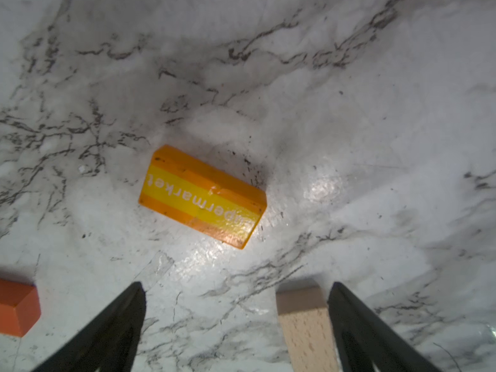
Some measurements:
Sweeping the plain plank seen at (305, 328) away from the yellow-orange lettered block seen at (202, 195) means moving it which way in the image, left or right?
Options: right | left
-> right
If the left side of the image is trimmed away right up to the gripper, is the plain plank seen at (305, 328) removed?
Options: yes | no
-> no
